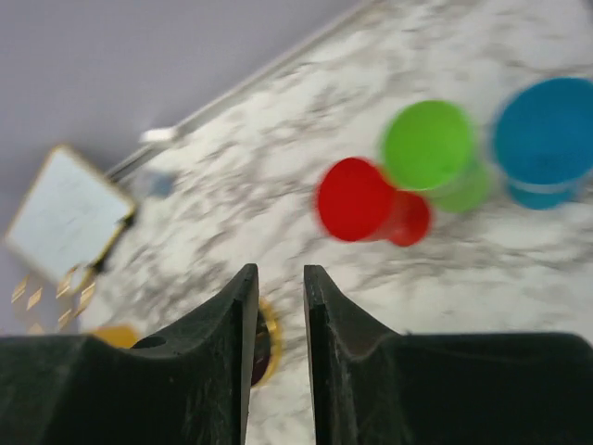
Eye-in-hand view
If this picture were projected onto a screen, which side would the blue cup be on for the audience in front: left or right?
right
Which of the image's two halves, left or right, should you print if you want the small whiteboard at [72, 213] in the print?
left
